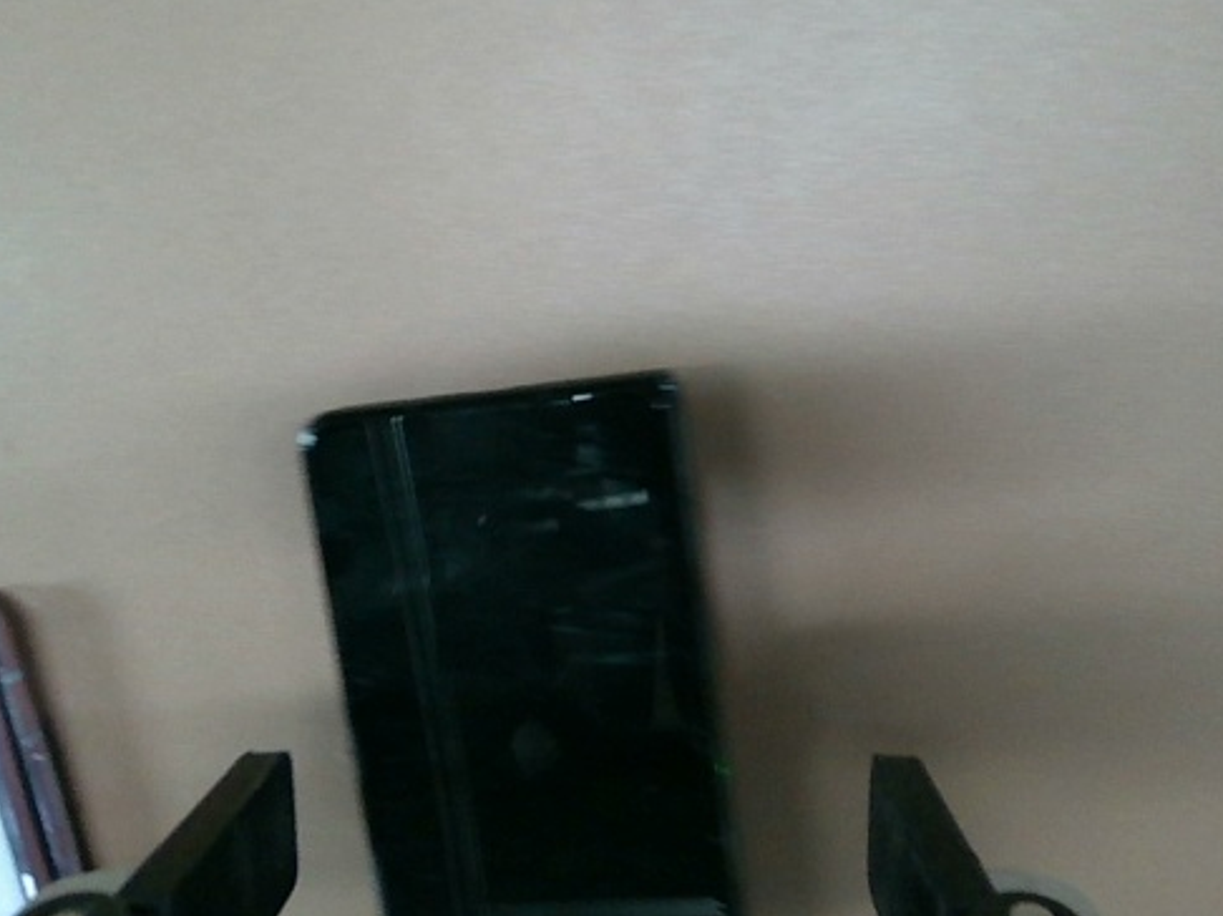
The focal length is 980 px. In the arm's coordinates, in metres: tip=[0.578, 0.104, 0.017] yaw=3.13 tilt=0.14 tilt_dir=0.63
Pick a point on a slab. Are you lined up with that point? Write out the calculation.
Slab: at (527, 675)
Where the gripper would land: (591, 753)
Gap right in the image ≈ -0.011 m
Gap up in the image ≈ 0.014 m
Image right, in the arm's axes = (cos(yaw), sin(yaw)) = (cos(3.13), sin(3.13)) = (-1.000, 0.012)
Image up, in the arm's axes = (-sin(yaw), cos(yaw)) = (-0.012, -1.000)
Move = gap right × image right + gap up × image up = -0.011 × (-1.000, 0.012) + 0.014 × (-0.012, -1.000) = (0.011, -0.014) m
New position = tip + move = (0.578, 0.104) + (0.011, -0.014) = (0.589, 0.090) m
Distance to move = √(0.011² + (-0.014)²) = 0.018 m
Lined up (within 0.02 m)? 0.018 < 0.02, so yes
